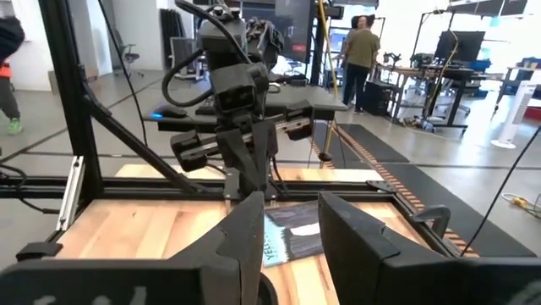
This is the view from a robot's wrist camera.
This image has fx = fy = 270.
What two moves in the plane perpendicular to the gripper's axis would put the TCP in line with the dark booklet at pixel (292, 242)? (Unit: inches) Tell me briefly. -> It's 1.4 inches right and 11.3 inches down.
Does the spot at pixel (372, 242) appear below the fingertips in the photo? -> Yes.
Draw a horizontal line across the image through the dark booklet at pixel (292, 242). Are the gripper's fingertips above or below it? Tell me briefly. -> In the image, the gripper's fingertips are above the dark booklet at pixel (292, 242).
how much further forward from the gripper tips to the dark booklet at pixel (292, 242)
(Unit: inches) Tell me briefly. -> 13.2 inches from the fingertips.
